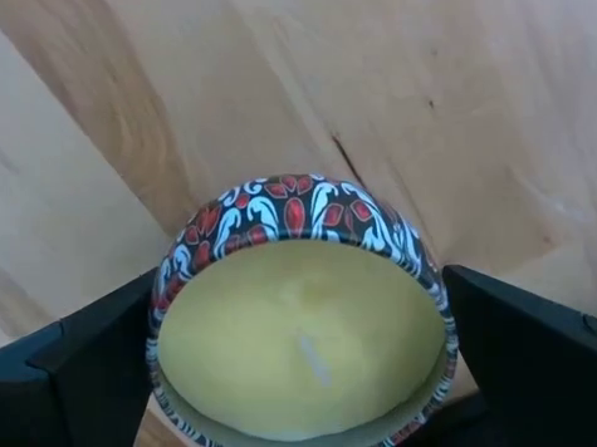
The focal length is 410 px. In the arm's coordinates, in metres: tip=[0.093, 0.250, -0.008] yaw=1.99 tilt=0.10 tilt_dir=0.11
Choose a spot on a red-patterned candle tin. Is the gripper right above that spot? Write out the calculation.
Red-patterned candle tin: at (301, 334)
Going straight down, the gripper lands at: (319, 290)
Error right in the picture ≈ -0.005 m
Error up in the picture ≈ -0.011 m
Picture right, in the arm's axes = (cos(yaw), sin(yaw)) = (cos(1.99), sin(1.99)) = (-0.407, 0.913)
Picture up, in the arm's axes = (-sin(yaw), cos(yaw)) = (-0.913, -0.407)
Move = error right × picture right + error up × picture up = -0.005 × (-0.407, 0.913) + (-0.011) × (-0.913, -0.407) = (0.012, 0.000) m
Target = tip + move = (0.093, 0.250) + (0.012, 0.000) = (0.105, 0.250) m
Distance to move = √(0.012² + 0.000²) = 0.012 m
Lined up (within 0.02 m)? 0.012 < 0.02, so yes
